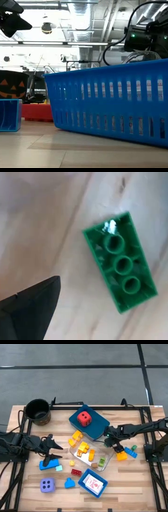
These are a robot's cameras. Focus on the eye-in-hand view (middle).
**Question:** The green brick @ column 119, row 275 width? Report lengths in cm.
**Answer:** Close to 3.1 centimetres.

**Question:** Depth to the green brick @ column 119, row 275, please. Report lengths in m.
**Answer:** About 0.108 metres from the camera.

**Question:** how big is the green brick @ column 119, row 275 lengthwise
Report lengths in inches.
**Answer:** 2.5 inches.

